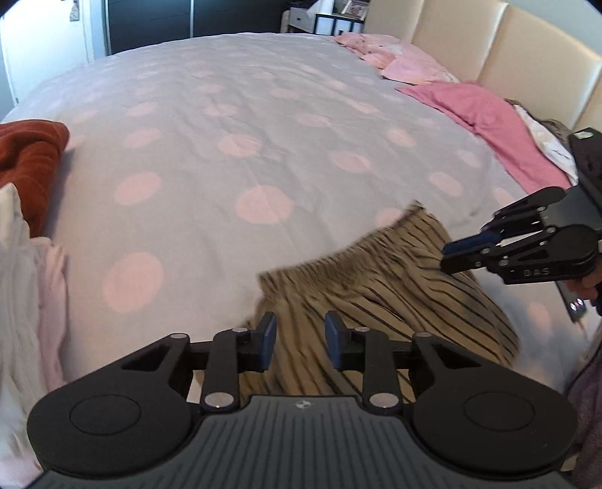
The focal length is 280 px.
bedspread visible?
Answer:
yes
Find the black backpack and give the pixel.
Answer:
I'd need a view that shows the black backpack, and this one doesn't.
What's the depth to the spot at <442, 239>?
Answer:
30.7 cm
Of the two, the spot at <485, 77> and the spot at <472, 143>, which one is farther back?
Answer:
the spot at <485, 77>
